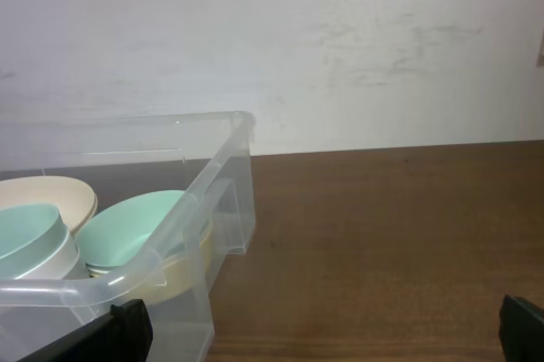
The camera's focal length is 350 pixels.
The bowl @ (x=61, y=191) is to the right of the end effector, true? no
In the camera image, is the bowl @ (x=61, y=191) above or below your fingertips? Above.
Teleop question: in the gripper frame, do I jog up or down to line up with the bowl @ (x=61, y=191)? Down.
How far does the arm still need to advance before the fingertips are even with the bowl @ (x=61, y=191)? Roughly 11.6 in.
